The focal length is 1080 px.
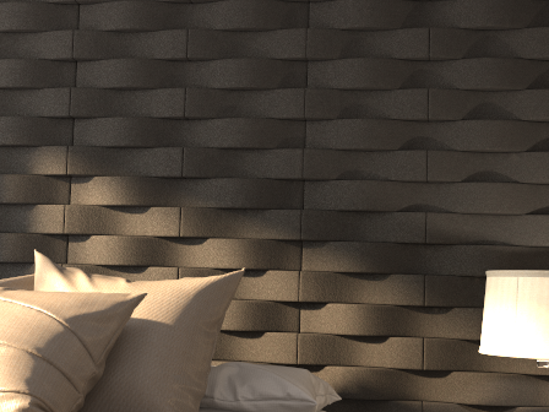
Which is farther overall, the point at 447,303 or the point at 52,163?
the point at 52,163

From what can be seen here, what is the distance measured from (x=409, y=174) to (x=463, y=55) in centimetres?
42

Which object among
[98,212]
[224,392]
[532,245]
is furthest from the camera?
[98,212]

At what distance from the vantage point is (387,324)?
135 inches

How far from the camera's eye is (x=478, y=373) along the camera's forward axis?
3.36 metres

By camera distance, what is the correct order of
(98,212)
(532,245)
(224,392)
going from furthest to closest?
(98,212)
(532,245)
(224,392)

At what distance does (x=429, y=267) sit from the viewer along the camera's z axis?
3.46 metres

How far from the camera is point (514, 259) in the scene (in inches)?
133

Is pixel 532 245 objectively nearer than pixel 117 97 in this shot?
Yes

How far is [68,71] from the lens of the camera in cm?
369

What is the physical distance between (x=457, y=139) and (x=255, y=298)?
83 centimetres

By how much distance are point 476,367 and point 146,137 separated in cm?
131

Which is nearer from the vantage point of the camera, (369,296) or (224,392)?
(224,392)

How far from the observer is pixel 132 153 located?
3.63 m

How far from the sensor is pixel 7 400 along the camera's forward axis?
2.48 metres

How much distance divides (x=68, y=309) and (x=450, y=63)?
1.52 meters

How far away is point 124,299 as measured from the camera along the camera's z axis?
278 centimetres

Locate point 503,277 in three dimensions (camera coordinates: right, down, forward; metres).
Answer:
(0.61, 0.19, 2.89)

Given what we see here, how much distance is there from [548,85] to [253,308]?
1.19 metres

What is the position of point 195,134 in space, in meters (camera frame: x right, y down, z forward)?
(-0.26, -0.24, 3.61)

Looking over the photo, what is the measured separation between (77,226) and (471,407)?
55.5 inches

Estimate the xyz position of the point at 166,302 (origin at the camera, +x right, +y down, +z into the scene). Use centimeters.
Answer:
(-30, 26, 293)

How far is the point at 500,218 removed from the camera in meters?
3.43
